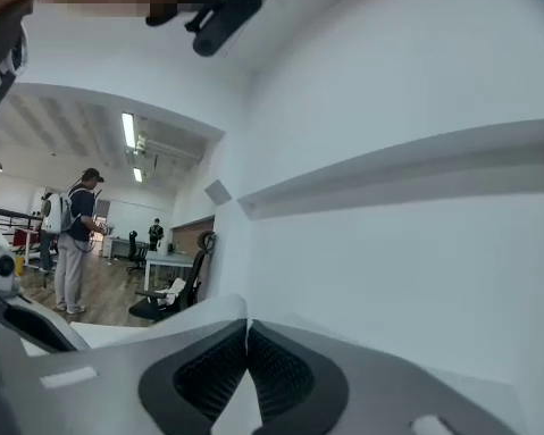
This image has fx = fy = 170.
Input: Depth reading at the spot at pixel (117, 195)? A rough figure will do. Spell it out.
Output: three hundred sixty-nine centimetres
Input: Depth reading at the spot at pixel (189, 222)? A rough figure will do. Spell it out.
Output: two hundred eighty-five centimetres
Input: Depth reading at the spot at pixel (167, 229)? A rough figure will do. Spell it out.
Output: four hundred fifty-nine centimetres
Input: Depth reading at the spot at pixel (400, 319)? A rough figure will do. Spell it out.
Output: forty-nine centimetres
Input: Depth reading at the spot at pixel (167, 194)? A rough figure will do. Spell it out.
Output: four hundred fifty-six centimetres
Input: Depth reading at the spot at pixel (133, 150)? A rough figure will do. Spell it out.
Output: two hundred seventy-five centimetres
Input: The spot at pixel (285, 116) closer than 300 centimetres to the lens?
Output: yes
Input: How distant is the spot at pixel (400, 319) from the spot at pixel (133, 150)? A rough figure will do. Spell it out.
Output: four hundred thirty-two centimetres
